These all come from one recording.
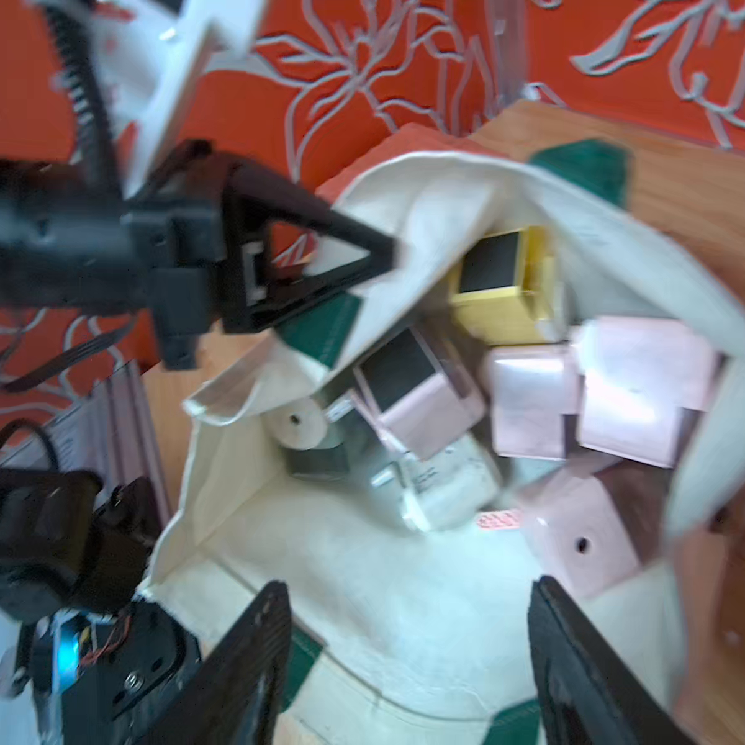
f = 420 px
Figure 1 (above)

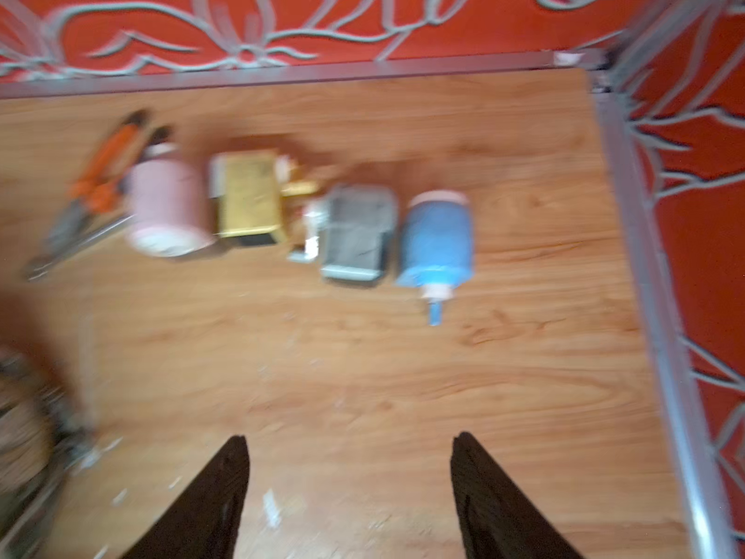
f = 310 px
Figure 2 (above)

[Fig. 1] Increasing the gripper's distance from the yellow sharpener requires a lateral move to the left.
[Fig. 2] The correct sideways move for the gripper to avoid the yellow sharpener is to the right.
